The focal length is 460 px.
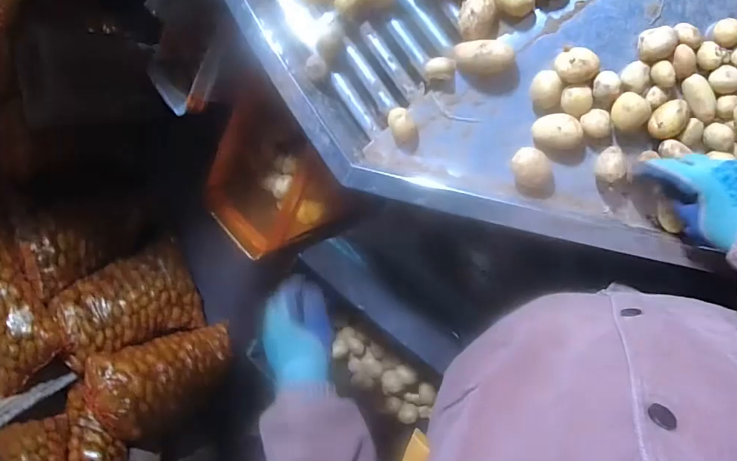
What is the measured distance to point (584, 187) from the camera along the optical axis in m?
0.448

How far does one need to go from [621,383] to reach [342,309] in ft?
2.179

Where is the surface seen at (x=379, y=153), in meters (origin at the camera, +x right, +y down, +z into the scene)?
(0.012, -0.087, 0.523)

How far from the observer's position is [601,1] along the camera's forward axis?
38.9 cm

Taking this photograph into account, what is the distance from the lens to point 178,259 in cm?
164.3

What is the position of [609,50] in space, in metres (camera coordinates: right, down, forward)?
(0.243, -0.193, 0.402)

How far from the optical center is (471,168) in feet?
1.585

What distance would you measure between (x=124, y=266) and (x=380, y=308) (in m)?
1.135

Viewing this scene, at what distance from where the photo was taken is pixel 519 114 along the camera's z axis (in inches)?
17.85

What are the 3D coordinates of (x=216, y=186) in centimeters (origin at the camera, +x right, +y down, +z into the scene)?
(-29.8, -7.6, 84.2)

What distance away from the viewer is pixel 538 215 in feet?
1.426

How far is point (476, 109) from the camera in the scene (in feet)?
1.543

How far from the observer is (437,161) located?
1.633 ft

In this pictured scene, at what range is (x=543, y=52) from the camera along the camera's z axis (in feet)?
1.402
